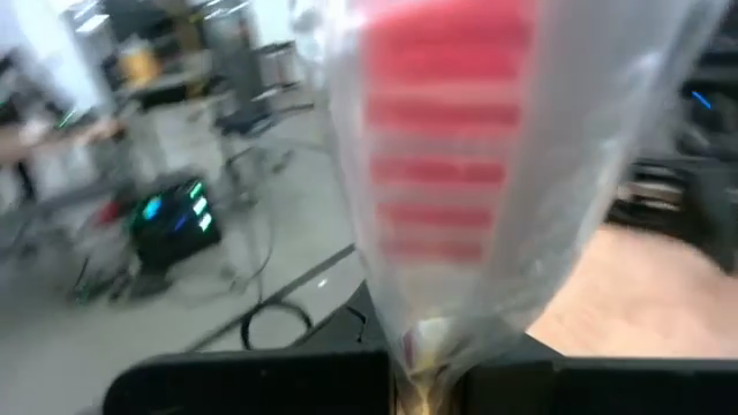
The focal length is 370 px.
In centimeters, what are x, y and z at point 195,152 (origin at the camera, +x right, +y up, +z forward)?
(-144.1, 47.7, 303.7)

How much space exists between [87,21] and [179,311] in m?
1.914

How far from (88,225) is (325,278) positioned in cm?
163.8

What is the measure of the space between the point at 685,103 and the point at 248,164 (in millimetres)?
3186

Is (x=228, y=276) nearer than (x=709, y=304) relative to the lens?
No

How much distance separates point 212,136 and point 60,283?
150.3cm

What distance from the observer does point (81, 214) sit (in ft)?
7.733

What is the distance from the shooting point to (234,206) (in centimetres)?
295.8

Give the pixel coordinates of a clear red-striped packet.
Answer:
(462, 161)

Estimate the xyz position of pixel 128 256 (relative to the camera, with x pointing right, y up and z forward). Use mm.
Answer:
(-1498, -279, 2279)

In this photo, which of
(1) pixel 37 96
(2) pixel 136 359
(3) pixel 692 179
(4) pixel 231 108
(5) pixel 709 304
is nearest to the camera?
(3) pixel 692 179

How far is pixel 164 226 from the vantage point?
2.216 meters

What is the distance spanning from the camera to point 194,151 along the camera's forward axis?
3.027 metres

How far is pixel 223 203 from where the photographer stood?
2.860m

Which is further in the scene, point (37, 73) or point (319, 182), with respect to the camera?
point (319, 182)

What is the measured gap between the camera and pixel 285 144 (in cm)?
431.6

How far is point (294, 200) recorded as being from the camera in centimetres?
295.6

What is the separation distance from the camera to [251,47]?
10.313 feet
